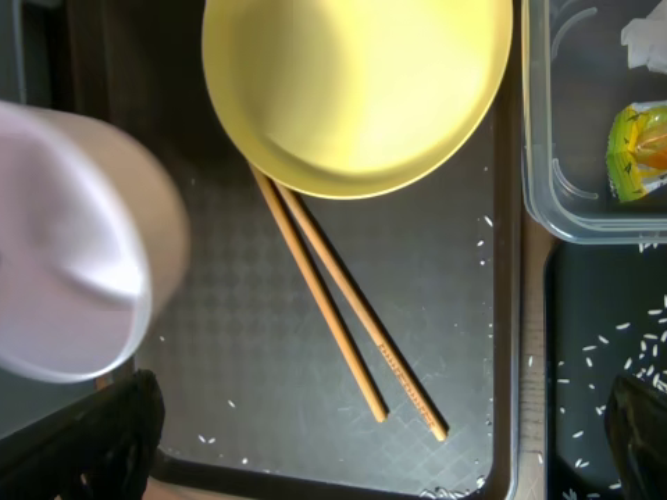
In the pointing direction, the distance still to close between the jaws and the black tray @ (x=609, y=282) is 152 mm.
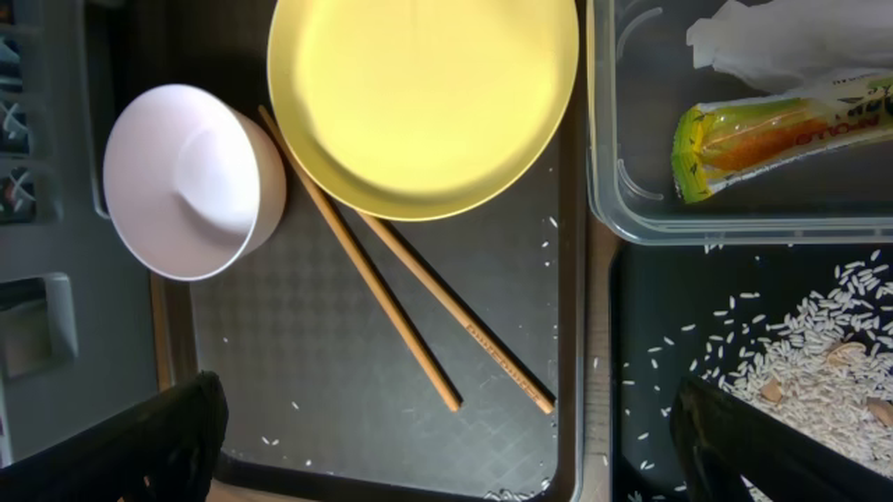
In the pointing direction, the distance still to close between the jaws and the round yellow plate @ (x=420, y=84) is 221 mm.
